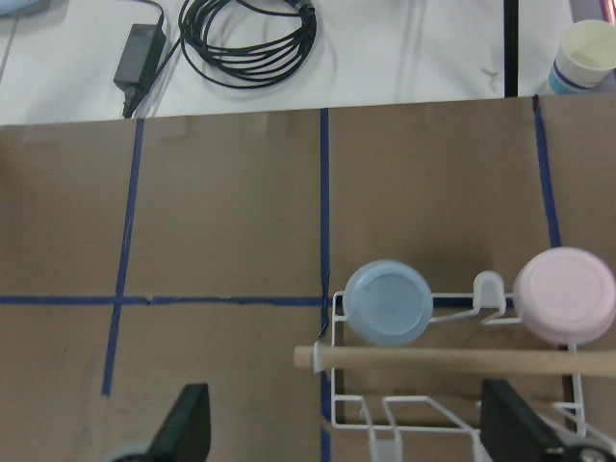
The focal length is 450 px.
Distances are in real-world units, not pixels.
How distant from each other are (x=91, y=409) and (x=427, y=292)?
389mm

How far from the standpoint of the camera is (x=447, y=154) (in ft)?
1.65

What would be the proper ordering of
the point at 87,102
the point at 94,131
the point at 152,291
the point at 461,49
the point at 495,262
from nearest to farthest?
the point at 495,262 < the point at 152,291 < the point at 94,131 < the point at 461,49 < the point at 87,102

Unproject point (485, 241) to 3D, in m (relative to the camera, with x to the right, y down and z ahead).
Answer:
(0.185, 0.011, 0.471)

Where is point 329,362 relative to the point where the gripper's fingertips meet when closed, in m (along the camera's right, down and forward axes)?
(0.001, 0.030, 0.137)

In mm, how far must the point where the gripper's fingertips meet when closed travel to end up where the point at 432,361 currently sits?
142

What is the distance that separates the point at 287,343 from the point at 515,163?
31.5 centimetres

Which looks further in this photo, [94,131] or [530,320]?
[94,131]

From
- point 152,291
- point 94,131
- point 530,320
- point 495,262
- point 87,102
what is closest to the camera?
point 530,320

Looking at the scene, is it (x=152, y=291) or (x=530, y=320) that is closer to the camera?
(x=530, y=320)

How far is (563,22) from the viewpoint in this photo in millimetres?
615

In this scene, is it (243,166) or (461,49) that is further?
(461,49)

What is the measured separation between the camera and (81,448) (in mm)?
472

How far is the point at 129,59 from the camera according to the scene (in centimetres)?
66.3

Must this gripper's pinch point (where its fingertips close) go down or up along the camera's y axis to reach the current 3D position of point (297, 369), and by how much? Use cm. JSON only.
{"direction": "down", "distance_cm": 8.5}

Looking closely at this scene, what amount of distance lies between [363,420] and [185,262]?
0.842 feet

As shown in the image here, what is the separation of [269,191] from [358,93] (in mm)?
215

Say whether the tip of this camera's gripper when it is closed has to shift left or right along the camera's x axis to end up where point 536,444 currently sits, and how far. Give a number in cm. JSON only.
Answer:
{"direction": "right", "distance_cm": 4.4}

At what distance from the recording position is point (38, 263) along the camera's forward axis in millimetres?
539

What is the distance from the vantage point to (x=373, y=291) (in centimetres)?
31.7

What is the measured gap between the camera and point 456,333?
0.45 metres

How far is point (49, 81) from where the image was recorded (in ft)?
2.34

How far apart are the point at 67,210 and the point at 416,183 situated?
1.385ft

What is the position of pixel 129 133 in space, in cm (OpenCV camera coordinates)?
(-23.0, -12.5, 57.1)

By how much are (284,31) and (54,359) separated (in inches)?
21.22

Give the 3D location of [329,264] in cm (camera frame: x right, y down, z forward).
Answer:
(2.1, 3.6, 48.8)

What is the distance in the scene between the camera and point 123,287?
0.52 metres
